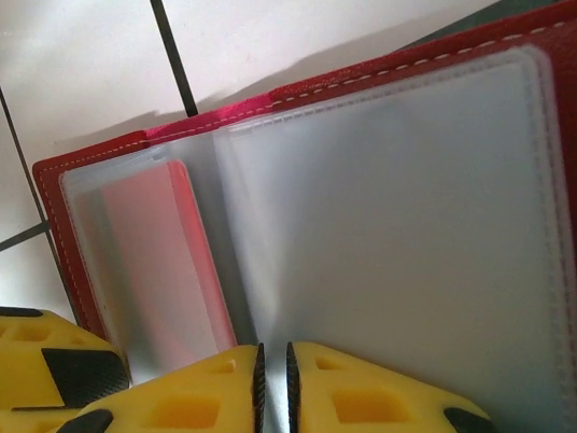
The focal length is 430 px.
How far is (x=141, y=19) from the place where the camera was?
0.105 metres

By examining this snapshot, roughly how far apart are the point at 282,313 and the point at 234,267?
15mm

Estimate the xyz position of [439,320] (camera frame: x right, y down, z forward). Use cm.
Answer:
(2.4, 1.6, 6.8)

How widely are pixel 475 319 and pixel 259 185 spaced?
0.044 meters

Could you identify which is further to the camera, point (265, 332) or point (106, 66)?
point (106, 66)

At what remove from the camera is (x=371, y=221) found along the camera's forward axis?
0.070m

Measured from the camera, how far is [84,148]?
5.26 inches

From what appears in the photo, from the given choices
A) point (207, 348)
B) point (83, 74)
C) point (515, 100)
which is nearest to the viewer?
point (515, 100)

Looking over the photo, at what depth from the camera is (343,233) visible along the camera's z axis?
7.4cm

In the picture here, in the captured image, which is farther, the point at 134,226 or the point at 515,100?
the point at 134,226

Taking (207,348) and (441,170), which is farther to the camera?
(207,348)

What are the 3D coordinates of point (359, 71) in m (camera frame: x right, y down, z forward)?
(0.012, -0.024, 0.072)

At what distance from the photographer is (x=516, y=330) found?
0.061 metres

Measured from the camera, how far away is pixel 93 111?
0.414 feet

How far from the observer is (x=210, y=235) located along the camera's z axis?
97mm

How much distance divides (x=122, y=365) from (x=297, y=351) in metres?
0.072

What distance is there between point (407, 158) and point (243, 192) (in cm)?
3.4

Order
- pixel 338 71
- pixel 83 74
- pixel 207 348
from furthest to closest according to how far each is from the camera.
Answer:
pixel 83 74, pixel 207 348, pixel 338 71

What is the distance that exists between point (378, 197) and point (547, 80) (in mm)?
27

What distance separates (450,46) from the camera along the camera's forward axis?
0.062 m

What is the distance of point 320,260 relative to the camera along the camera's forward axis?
78 millimetres

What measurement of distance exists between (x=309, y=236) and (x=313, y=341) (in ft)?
0.073

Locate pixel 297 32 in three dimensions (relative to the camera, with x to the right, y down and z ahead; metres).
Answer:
(0.002, -0.035, 0.081)
